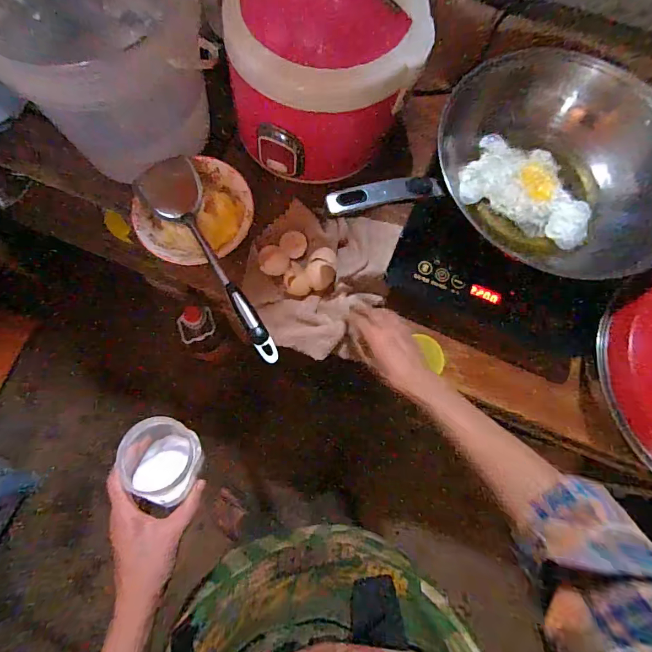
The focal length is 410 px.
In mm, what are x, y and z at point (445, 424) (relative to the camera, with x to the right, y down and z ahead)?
(118, 97, 448)

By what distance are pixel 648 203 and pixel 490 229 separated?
0.205 m

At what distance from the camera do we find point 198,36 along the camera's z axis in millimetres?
547

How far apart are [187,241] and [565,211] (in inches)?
21.80

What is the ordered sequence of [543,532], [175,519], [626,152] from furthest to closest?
[626,152] > [175,519] > [543,532]

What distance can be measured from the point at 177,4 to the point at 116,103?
15.9 cm

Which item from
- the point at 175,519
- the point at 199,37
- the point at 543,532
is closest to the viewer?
the point at 543,532

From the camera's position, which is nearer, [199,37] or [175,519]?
[175,519]

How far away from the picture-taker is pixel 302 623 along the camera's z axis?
381 millimetres

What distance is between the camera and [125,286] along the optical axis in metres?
0.452

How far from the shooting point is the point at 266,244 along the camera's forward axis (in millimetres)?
607

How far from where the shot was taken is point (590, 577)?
1.038 ft

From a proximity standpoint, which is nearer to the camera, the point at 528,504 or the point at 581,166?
the point at 528,504

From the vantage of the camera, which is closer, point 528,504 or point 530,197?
point 528,504

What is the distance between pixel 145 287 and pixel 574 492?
465 mm

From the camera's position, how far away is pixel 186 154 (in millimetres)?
611

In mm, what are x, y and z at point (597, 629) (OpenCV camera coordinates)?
(162, 182, 288)

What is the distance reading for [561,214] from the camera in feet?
2.002

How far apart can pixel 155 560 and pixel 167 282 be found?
0.987 feet

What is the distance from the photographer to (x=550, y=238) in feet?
1.981

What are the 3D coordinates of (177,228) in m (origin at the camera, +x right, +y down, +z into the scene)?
(-0.230, -0.151, 0.595)

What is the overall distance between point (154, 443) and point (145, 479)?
0.036 meters

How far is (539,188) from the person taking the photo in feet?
2.028
